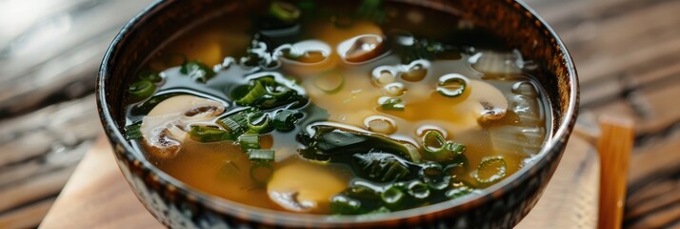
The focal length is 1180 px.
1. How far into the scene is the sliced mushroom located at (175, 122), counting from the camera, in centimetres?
Around 37.9 cm.
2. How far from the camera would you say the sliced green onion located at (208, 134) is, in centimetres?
Around 37.3 cm.
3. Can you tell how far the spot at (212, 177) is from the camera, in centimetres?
Around 36.0 cm.
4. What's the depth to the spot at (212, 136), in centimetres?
Around 37.3 cm.
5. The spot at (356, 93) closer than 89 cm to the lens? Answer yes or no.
Yes.
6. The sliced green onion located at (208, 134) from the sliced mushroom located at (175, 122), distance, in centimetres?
Around 1.3 cm.
